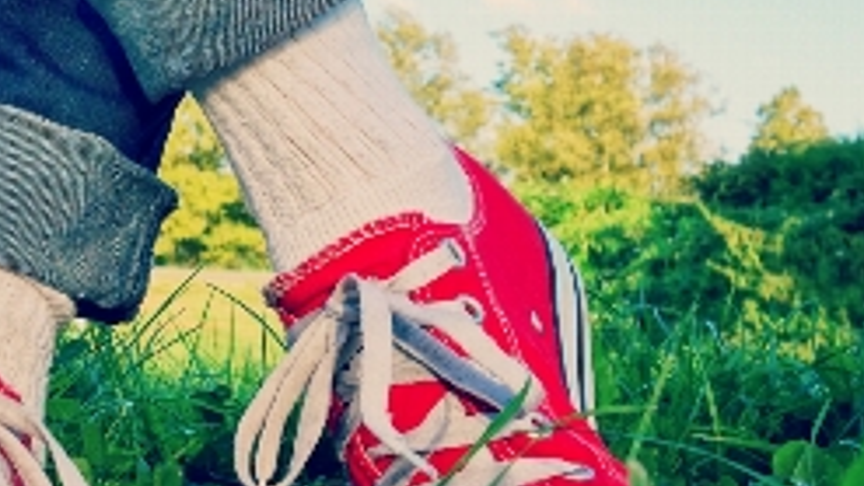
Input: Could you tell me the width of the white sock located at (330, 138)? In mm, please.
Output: 83
